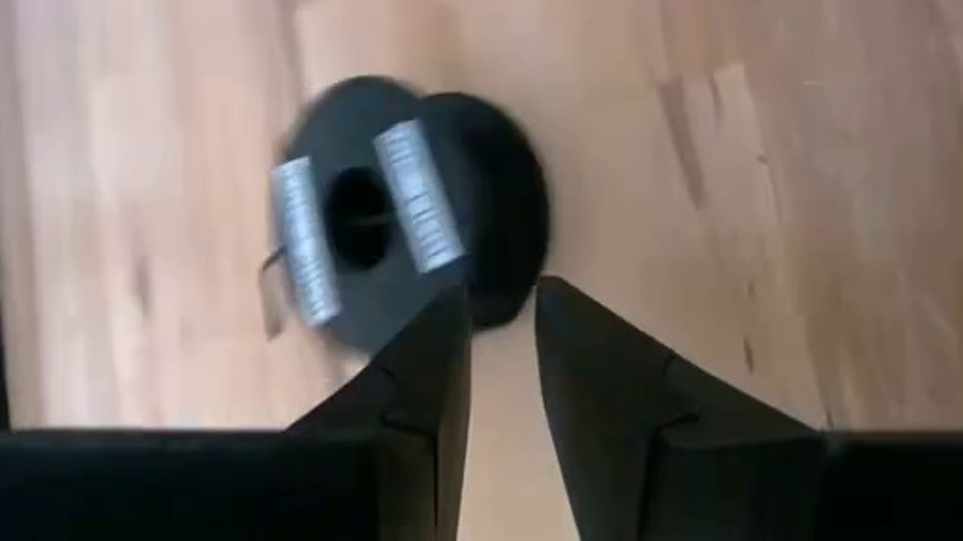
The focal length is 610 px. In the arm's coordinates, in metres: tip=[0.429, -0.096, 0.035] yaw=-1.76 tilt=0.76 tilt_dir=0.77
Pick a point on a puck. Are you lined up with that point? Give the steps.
Puck: pixel (404, 222)
Where the gripper would land if lowered vertically: (602, 297)
Offset right in the image ≈ -0.032 m
Offset up in the image ≈ 0.017 m
Image right, in the arm's axes = (cos(yaw), sin(yaw)) = (cos(-1.76), sin(-1.76)) = (-0.188, -0.982)
Image up, in the arm's axes = (-sin(yaw), cos(yaw)) = (0.982, -0.188)
Move = offset right × image right + offset up × image up = -0.032 × (-0.188, -0.982) + 0.017 × (0.982, -0.188) = (0.023, 0.028) m
New position = tip + move = (0.429, -0.096) + (0.023, 0.028) = (0.452, -0.068) m
Length of the move = √(0.023² + 0.028²) = 0.036 m
Lined up (within 0.02 m)? 0.036 ≥ 0.02, so no
